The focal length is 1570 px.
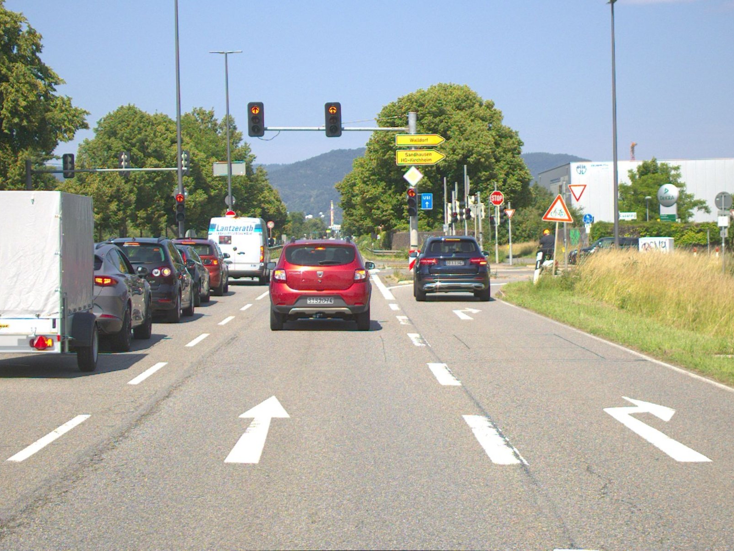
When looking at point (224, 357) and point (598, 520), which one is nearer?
point (598, 520)

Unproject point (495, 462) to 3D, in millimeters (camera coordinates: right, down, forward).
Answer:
(891, 1283, 10891)

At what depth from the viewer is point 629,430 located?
12683mm

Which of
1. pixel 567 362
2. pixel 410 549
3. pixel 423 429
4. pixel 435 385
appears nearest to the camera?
pixel 410 549

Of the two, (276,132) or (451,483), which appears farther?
(276,132)

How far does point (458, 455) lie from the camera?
11305mm

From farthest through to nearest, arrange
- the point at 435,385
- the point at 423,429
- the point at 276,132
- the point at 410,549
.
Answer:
the point at 276,132
the point at 435,385
the point at 423,429
the point at 410,549

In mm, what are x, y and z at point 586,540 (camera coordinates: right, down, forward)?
(1129, 1353, 8086)

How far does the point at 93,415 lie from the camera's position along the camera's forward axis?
13.8m

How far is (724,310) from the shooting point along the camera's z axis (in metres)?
28.8

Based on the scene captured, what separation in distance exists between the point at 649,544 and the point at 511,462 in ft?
9.50

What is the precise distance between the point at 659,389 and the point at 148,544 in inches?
364

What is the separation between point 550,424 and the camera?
43.4 ft

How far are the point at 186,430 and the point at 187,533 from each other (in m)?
4.46

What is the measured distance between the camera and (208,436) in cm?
1235

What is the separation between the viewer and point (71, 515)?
8799 mm

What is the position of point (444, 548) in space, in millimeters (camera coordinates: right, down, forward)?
(390, 1361, 7915)

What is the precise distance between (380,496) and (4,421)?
4998mm

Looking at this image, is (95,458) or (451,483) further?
(95,458)

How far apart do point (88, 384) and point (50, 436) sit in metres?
4.51

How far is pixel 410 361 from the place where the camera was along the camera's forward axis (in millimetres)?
19820

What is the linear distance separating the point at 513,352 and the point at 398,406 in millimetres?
6936

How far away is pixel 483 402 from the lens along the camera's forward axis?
14968 millimetres
